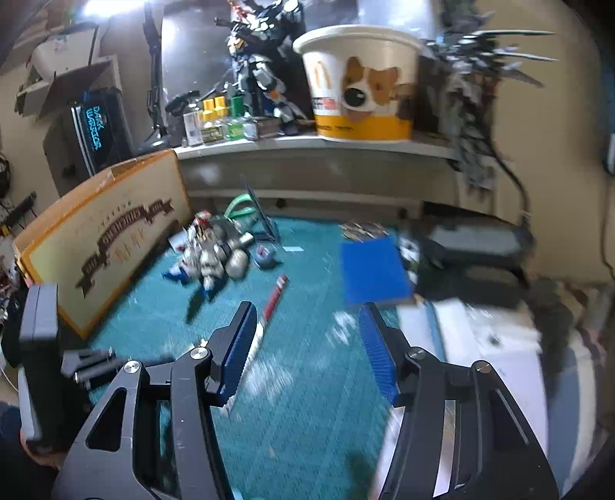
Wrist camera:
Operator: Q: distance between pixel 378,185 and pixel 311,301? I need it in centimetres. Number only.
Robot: 26.2
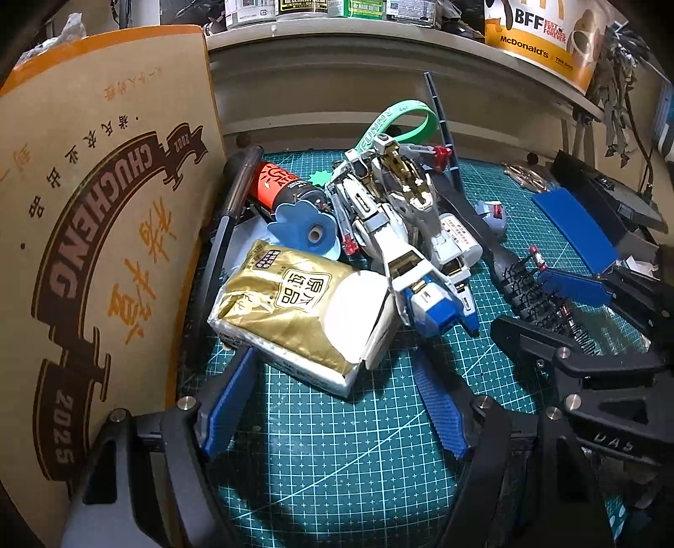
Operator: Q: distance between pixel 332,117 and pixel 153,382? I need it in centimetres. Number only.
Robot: 30.1
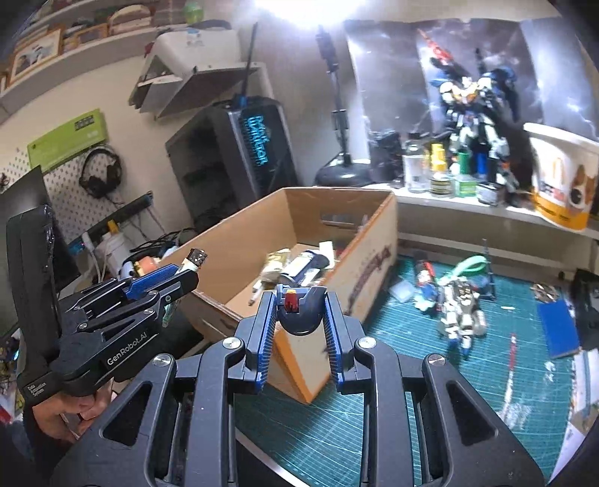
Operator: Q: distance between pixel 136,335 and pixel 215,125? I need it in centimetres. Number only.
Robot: 53.3
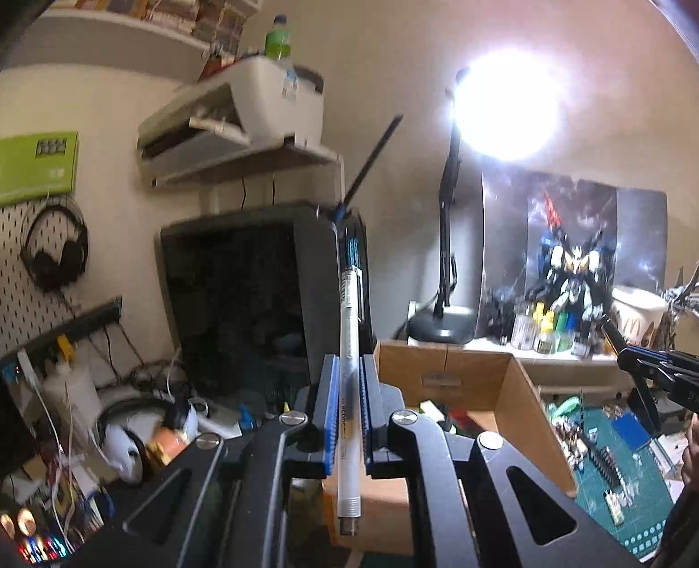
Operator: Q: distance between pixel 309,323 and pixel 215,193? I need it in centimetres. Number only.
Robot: 59.6
